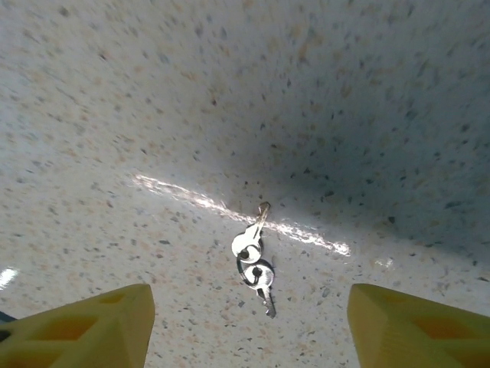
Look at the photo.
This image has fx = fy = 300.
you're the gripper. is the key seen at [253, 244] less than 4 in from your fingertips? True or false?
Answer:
true
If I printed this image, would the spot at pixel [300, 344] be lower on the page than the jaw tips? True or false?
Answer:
true
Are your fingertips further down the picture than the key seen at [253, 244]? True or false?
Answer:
true
